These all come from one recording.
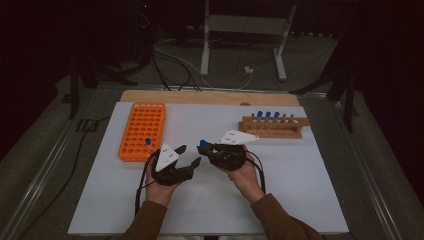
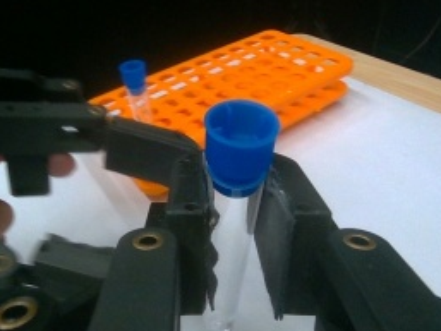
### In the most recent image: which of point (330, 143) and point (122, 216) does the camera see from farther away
point (330, 143)

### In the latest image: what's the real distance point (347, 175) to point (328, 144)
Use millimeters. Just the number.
43

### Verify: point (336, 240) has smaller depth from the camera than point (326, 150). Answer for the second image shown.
Yep

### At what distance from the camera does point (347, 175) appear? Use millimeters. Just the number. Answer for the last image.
316

